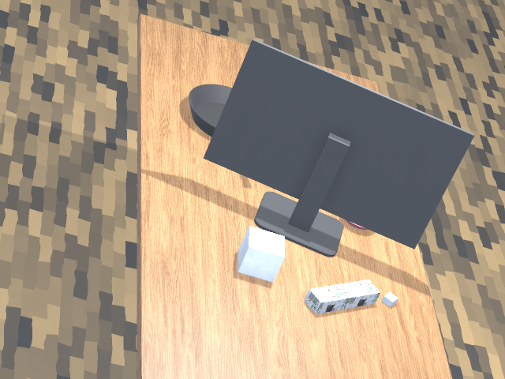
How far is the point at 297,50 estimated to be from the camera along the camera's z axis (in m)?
6.160

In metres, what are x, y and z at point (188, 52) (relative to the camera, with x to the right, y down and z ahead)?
(-0.184, -0.392, 4.237)

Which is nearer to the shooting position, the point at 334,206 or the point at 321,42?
the point at 334,206

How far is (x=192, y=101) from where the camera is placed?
3972mm

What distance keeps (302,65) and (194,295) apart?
60.9 cm

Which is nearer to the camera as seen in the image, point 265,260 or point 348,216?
point 265,260

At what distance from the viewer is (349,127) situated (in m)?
3.551

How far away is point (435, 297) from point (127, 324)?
3.974ft

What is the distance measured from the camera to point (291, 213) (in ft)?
12.237

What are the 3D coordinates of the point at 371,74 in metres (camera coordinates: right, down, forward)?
(0.500, -0.483, 6.227)

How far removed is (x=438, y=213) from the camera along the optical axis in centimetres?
550.0

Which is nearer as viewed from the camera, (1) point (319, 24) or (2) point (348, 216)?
(2) point (348, 216)

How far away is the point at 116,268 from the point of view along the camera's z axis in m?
4.545

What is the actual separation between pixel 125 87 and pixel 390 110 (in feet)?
6.870

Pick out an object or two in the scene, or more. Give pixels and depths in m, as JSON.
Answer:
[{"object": "box", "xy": [342, 296], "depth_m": 3.469}]

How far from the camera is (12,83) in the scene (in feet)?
17.004

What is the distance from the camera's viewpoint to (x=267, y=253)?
343.2cm

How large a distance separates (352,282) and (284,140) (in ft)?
1.259
